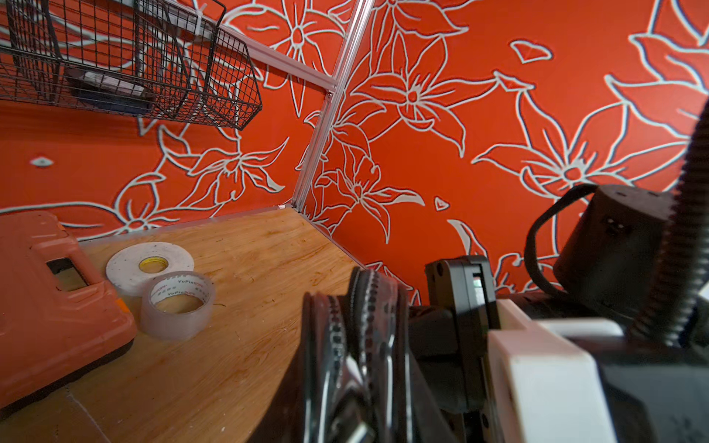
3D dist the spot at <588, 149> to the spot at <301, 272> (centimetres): 67.4
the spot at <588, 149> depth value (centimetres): 51.4
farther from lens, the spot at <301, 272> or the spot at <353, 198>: spot at <353, 198>
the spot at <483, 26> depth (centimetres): 57.3
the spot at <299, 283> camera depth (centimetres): 57.6
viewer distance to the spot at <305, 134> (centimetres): 79.6
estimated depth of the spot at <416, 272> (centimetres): 74.9
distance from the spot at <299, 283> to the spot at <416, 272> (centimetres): 35.7
